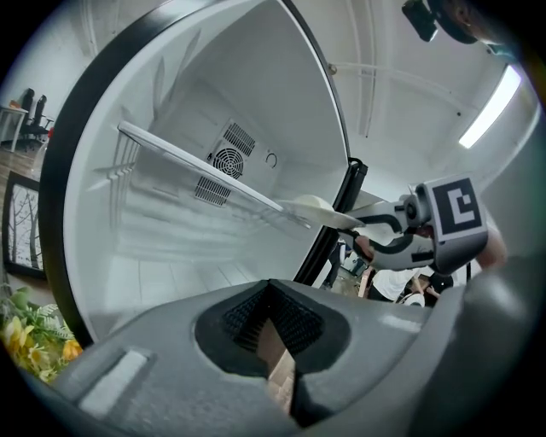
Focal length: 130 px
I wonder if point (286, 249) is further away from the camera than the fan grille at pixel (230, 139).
Yep
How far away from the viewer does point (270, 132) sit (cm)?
30.7
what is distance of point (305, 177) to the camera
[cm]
36.5
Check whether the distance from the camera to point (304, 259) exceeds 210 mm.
Yep
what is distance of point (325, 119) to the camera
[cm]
19.7
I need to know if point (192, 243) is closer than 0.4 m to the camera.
Yep
